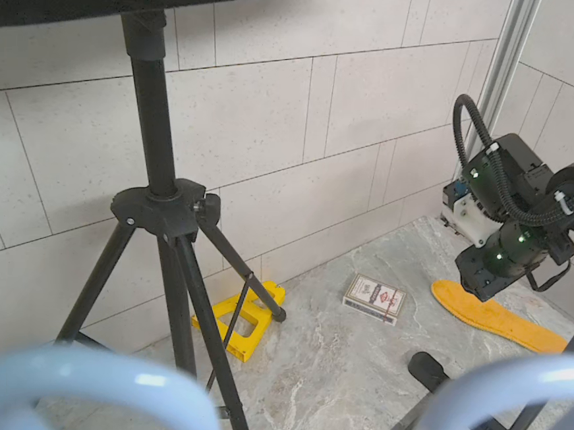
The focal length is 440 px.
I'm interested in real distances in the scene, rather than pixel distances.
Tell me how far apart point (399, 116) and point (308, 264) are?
0.881 ft

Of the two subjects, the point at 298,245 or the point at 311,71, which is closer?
the point at 311,71

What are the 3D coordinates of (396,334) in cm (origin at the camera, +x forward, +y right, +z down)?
(63.6, 16.7, 17.0)

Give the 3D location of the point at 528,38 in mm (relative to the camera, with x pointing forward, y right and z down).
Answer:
(730, 422, -288)

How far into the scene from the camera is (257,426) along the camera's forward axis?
1.690 feet

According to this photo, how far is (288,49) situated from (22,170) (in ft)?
0.923

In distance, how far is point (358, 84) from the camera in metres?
0.610

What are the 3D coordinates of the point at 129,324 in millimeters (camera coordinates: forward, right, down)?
(599, -192, 133)

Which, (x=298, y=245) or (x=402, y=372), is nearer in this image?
(x=402, y=372)

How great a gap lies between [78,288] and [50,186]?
125 mm

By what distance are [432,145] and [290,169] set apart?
31.1cm

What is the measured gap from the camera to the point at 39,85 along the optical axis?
1.365 ft

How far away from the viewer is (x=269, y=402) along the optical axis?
54.1cm

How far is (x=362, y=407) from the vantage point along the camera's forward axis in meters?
0.536

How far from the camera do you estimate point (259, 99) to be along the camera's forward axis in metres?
0.538

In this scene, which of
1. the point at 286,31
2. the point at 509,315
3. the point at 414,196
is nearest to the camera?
the point at 286,31

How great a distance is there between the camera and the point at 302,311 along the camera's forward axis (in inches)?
26.19

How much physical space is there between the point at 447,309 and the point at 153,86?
551 mm

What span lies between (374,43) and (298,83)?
4.87 inches

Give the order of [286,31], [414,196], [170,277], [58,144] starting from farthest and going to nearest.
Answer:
[414,196]
[286,31]
[58,144]
[170,277]

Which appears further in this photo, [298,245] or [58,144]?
[298,245]

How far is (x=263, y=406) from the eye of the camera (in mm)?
536

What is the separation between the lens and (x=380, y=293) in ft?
2.262
